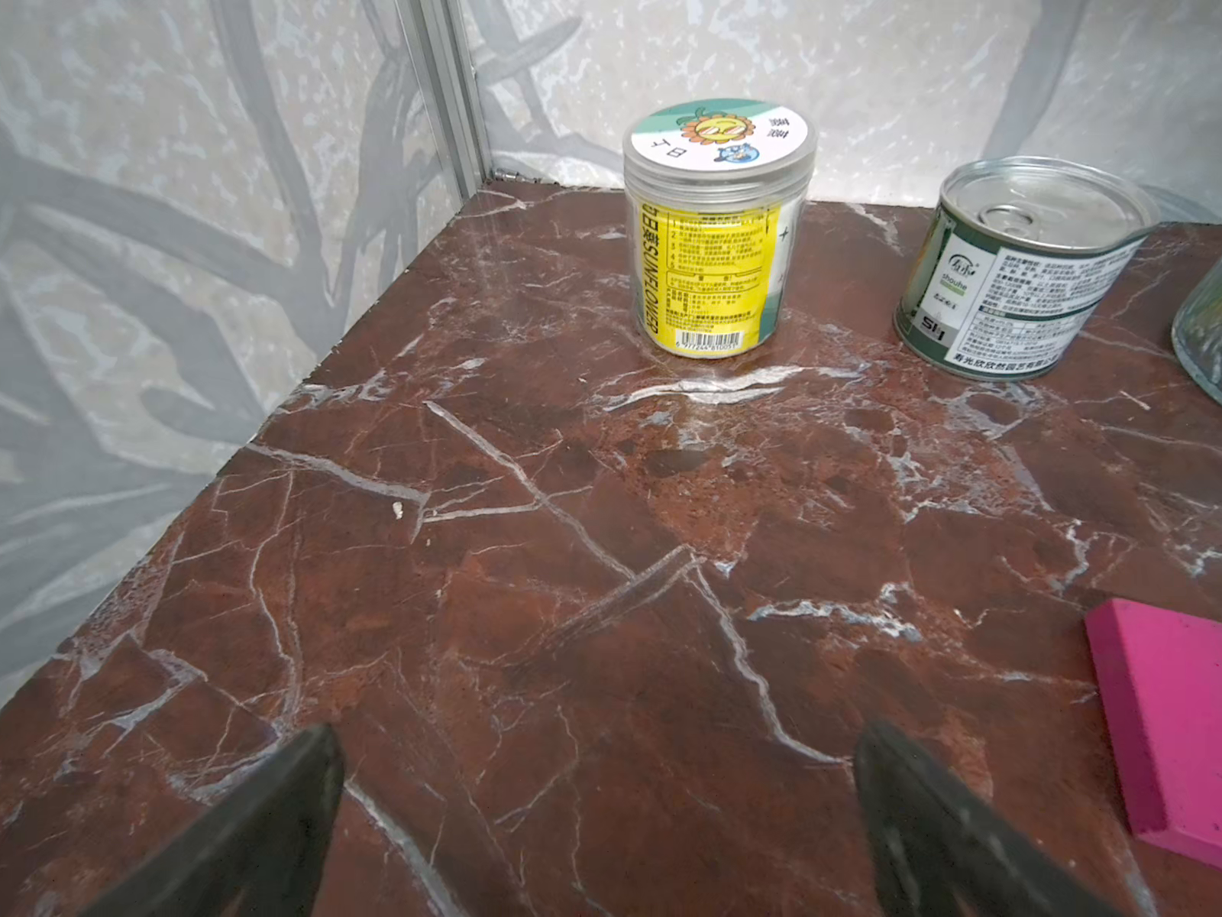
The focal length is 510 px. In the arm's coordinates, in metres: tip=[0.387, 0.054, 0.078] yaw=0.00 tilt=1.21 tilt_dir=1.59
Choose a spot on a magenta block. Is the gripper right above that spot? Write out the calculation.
Magenta block: pixel (1188, 810)
Going straight down, the gripper lands at: (613, 821)
Gap right in the picture ≈ 0.142 m
Gap up in the picture ≈ -0.003 m
Picture right, in the arm's axes = (cos(yaw), sin(yaw)) = (cos(0.00), sin(0.00)) = (1.000, 0.000)
Picture up, in the arm's axes = (-sin(yaw), cos(yaw)) = (0.000, 1.000)
Move = gap right × picture right + gap up × picture up = 0.142 × (1.000, 0.000) + (-0.003) × (0.000, 1.000) = (0.142, -0.003) m
Goal = tip + move = (0.387, 0.054) + (0.142, -0.003) = (0.529, 0.051) m
Distance to move = √(0.142² + (-0.003)²) = 0.142 m
Lined up (within 0.02 m)? 0.142 ≥ 0.02, so no
